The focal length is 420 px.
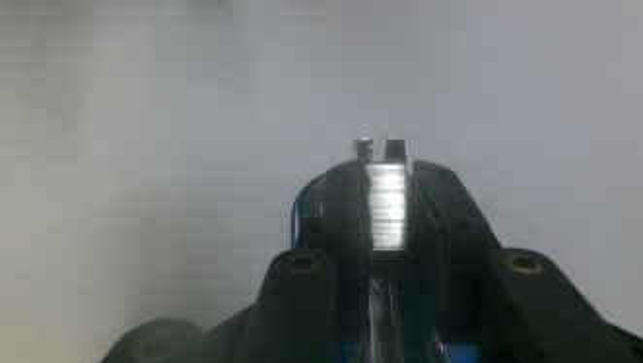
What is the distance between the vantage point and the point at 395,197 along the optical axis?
9.4 cm

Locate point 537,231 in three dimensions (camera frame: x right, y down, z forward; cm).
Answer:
(7.5, 1.8, 14.2)

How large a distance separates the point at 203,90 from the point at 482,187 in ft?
0.40

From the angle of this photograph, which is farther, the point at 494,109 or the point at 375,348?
the point at 494,109

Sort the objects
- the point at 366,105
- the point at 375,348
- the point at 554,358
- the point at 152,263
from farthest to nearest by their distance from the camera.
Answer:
the point at 366,105 > the point at 152,263 > the point at 375,348 > the point at 554,358

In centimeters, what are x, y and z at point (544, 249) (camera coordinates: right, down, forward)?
(7.6, 2.3, 13.9)

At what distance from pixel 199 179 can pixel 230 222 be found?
22 millimetres

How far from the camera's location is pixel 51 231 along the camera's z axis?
0.517 ft

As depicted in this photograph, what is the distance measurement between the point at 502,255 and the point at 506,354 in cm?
1.6

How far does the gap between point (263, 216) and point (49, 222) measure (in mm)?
78

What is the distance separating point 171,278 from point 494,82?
147 millimetres

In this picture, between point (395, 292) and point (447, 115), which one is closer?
point (395, 292)

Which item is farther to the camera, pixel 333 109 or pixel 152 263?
pixel 333 109

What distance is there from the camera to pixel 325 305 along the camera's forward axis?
0.06m

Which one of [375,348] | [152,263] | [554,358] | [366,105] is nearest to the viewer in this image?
[554,358]

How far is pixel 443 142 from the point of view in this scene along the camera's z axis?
0.16 m

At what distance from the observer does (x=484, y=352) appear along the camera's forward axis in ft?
0.23

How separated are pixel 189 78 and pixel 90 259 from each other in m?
0.08

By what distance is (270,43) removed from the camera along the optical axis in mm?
193

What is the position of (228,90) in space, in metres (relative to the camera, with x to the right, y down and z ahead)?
(-0.040, -0.039, 0.182)

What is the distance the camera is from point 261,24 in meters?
0.20

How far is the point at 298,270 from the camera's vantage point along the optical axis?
7.0 cm

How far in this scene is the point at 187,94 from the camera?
0.18m
